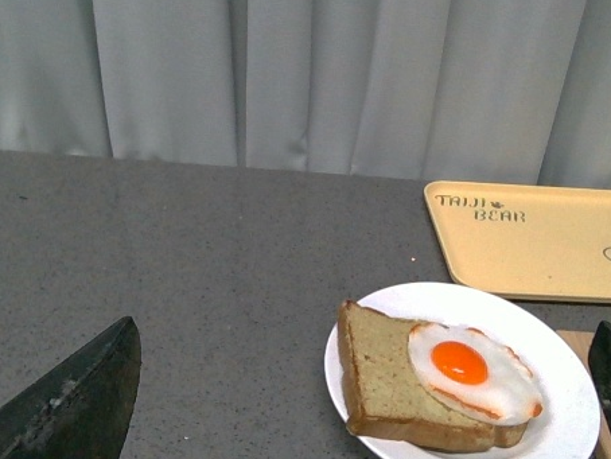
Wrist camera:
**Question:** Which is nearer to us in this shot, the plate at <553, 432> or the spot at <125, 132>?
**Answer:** plate at <553, 432>

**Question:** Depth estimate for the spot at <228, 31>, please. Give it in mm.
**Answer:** 649

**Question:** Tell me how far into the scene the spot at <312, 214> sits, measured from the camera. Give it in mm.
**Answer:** 656

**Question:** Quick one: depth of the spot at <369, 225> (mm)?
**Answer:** 641

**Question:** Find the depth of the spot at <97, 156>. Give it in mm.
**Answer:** 763

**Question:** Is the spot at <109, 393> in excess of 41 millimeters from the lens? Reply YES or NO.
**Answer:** YES.

